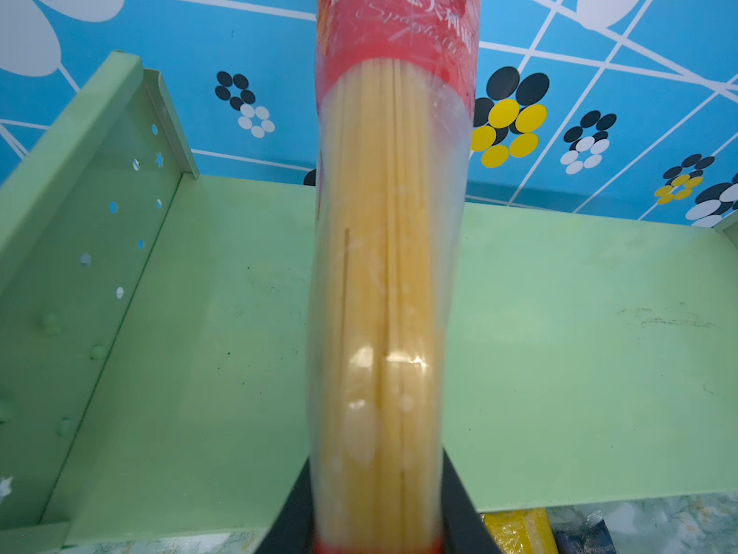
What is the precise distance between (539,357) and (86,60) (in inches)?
17.62

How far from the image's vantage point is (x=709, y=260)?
0.904ft

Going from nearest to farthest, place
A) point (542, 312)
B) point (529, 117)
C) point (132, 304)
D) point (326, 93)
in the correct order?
point (326, 93) → point (132, 304) → point (542, 312) → point (529, 117)

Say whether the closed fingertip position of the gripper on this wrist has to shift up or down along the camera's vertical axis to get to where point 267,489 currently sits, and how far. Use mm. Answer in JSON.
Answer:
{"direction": "down", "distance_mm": 44}

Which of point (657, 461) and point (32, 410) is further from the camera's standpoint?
point (657, 461)

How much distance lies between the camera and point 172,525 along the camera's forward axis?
136mm

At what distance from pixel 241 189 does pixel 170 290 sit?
8.4 centimetres

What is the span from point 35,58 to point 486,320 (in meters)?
0.447

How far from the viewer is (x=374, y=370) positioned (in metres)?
0.061

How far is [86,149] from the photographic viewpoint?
4.85 inches

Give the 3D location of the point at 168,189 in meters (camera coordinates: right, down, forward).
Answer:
(-0.135, -0.055, 0.208)

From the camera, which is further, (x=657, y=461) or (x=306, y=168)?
(x=306, y=168)

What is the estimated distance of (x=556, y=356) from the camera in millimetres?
202

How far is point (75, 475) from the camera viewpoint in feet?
0.459

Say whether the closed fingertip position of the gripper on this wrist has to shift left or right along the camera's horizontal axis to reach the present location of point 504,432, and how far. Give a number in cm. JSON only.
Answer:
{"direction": "right", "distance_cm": 7.3}

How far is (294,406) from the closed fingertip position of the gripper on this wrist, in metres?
0.080

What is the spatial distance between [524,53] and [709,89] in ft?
0.718

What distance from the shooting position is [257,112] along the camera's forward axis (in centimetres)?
32.6

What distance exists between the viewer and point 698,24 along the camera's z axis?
261mm

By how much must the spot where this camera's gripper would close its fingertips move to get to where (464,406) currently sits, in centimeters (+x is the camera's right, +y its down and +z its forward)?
(5.2, 2.2, 8.0)

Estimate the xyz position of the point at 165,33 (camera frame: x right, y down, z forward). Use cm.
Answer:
(-18.0, -20.1, 26.5)

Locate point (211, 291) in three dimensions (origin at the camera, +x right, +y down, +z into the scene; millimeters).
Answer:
(-94, 7, 188)

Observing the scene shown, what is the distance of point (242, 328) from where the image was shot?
0.180 m

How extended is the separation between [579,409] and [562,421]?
0.015 meters

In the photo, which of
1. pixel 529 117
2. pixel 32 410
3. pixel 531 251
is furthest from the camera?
pixel 529 117

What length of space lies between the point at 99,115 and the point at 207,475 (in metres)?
0.152
